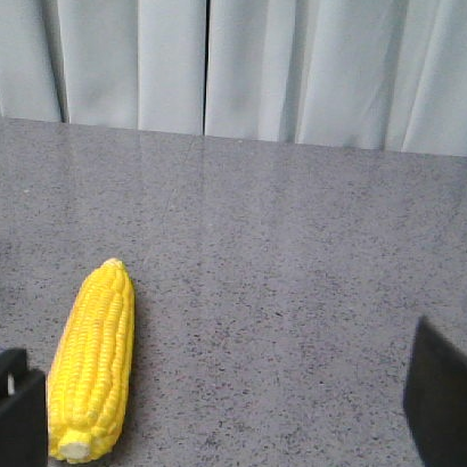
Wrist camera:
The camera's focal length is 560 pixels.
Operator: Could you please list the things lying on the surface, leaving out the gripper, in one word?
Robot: Corn
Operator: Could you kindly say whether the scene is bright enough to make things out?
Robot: Yes, the scene is evenly lit and bright enough to see clearly.
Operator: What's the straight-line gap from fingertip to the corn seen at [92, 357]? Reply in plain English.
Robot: Distance from the fingertips to the corn seen at [92, 357]: 9.6 in.
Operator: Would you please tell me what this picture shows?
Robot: A yellow ear of corn lies on a speckled grey surface in front of a pale curtain, with dark gripper parts at the edges of the view.
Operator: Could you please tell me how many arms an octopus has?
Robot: An octopus has eight arms.
